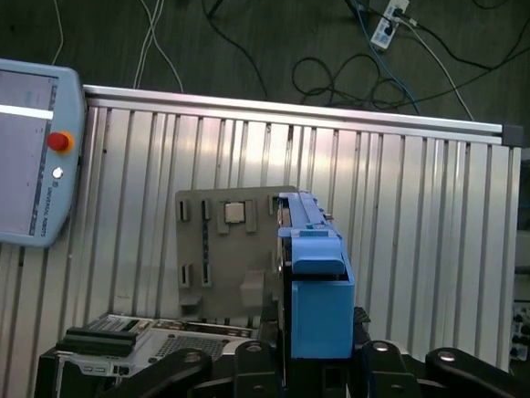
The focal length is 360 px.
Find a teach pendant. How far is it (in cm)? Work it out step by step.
Location: (29, 160)
Edge pixels: (41, 65), (41, 246)
Span in pixels = 246 - 65 = 181 px
Actual span ≈ 29.7 cm
Distance from the camera = focal length * actual span / span in pixels = 360 * 29.7 / 181 = 59.1 cm
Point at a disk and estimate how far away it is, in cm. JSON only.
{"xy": [315, 276], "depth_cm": 11.8}
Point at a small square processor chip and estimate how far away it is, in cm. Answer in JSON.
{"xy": [236, 212], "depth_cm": 61.3}
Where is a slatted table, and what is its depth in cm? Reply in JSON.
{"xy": [408, 197], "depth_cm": 64.0}
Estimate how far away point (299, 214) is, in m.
0.166
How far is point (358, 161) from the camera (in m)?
0.642
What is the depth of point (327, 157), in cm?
64.0
